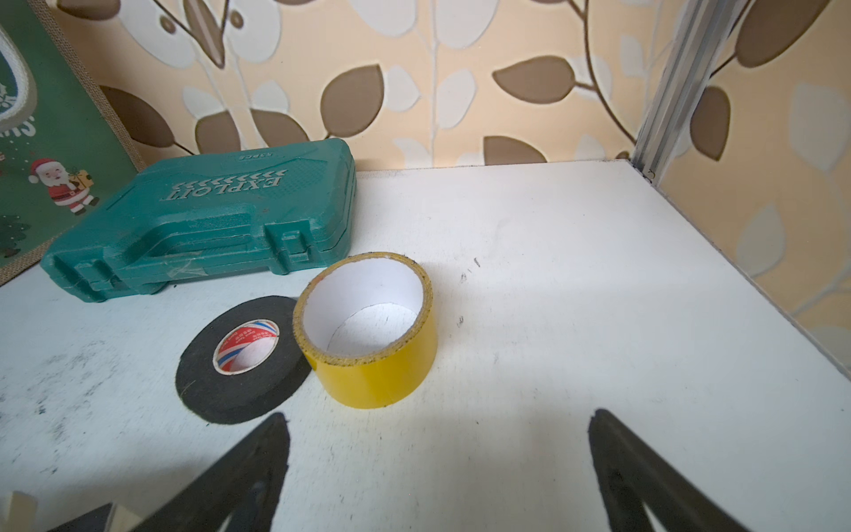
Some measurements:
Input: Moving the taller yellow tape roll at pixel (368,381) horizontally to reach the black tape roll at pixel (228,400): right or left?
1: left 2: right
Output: 1: left
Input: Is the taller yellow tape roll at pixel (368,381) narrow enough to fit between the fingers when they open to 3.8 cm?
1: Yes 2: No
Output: 2: No
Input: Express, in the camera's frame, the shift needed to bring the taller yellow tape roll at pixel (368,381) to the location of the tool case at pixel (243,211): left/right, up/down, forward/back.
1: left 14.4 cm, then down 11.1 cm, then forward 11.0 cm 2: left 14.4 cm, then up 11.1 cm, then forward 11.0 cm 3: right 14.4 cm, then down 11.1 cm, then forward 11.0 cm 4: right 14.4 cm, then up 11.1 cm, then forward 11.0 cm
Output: 2: left 14.4 cm, then up 11.1 cm, then forward 11.0 cm
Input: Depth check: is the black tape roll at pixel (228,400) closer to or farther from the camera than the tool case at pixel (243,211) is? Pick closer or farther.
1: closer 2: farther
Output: 1: closer
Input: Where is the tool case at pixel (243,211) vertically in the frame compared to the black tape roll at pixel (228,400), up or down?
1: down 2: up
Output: 2: up
